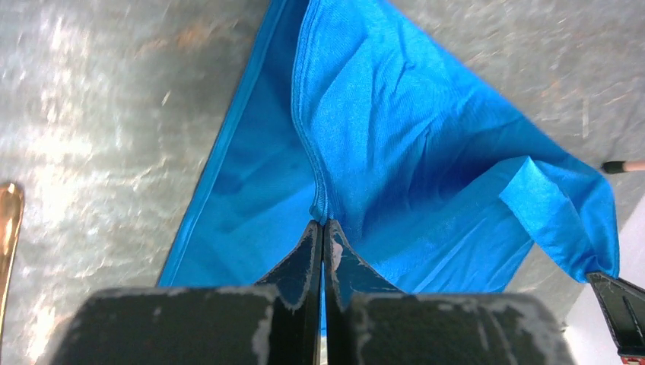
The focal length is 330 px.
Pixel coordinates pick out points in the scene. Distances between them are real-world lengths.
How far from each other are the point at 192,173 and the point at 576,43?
39.6 cm

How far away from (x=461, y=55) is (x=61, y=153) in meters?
0.286

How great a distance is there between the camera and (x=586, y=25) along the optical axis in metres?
0.335

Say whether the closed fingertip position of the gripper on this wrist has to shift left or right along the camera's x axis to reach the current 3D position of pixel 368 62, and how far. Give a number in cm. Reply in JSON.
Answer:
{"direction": "right", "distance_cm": 3.0}

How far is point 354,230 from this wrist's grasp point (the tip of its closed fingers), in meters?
0.138

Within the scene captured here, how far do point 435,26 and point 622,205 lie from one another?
23.92 inches

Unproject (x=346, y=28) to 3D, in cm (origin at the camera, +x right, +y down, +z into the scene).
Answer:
(1.2, -10.0, 21.1)

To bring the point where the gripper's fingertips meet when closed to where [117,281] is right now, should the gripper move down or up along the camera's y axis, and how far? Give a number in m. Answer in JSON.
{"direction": "down", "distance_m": 0.046}

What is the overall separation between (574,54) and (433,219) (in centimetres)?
23.6

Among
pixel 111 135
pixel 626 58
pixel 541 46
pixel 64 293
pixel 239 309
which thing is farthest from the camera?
pixel 626 58

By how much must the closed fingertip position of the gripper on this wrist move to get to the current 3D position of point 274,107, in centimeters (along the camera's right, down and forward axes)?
(-3.3, -6.9, 6.6)

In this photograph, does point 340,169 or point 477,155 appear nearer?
point 340,169

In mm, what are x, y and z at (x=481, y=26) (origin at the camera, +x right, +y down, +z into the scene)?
(128, -131, 271)

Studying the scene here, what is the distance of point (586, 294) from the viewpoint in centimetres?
71.5

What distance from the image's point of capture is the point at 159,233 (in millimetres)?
215

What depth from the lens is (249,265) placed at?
257 millimetres

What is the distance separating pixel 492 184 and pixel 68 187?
0.342 m

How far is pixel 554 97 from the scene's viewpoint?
1.183 ft

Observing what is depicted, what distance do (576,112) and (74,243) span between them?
0.511 m

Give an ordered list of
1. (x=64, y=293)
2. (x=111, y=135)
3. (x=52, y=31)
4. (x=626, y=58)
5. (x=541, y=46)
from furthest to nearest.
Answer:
(x=626, y=58)
(x=541, y=46)
(x=64, y=293)
(x=111, y=135)
(x=52, y=31)

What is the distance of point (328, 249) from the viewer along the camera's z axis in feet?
0.345

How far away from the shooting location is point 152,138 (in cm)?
19.0

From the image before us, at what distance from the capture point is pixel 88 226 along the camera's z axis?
0.193 metres

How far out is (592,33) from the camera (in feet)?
1.131

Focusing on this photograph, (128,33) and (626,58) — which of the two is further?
(626,58)

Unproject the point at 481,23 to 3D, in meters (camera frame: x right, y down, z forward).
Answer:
(0.127, -0.133, 0.269)

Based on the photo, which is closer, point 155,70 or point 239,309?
point 239,309
